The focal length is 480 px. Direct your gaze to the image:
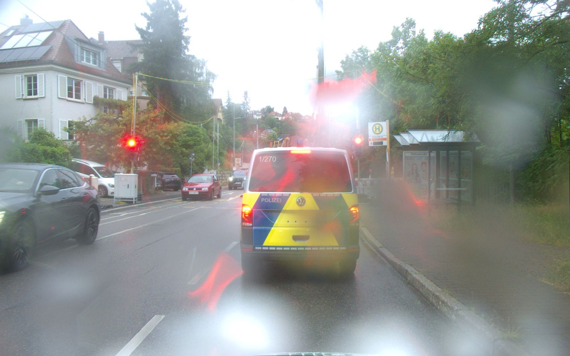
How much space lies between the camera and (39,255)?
25.8 feet

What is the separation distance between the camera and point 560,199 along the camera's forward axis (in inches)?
704

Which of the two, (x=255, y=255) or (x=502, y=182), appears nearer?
(x=255, y=255)

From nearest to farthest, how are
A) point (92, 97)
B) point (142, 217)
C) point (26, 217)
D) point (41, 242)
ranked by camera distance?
1. point (26, 217)
2. point (41, 242)
3. point (142, 217)
4. point (92, 97)

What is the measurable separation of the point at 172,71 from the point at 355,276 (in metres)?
41.1

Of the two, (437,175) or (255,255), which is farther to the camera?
(437,175)

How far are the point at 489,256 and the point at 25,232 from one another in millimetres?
7840

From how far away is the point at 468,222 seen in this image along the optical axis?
12.3 meters

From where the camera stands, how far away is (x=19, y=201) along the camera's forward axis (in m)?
7.65

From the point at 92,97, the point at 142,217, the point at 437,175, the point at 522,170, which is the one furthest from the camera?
the point at 92,97

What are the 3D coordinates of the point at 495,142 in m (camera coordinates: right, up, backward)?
(9.62, 1.47, -22.41)

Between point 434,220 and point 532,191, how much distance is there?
305 inches

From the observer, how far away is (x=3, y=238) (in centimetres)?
732

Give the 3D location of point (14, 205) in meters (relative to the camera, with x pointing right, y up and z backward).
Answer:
(-4.32, -0.46, -7.53)

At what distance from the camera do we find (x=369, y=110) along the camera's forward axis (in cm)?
3398

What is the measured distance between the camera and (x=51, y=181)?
9.60 m

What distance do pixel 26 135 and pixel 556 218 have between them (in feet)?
112

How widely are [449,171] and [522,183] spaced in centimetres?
491

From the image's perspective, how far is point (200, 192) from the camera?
26.6 metres

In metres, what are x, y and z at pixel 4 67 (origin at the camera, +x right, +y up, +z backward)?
(-20.47, 7.34, -34.35)

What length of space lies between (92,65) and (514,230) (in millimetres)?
35309

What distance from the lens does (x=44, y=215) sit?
27.1ft

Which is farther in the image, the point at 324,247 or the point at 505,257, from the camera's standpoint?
the point at 505,257
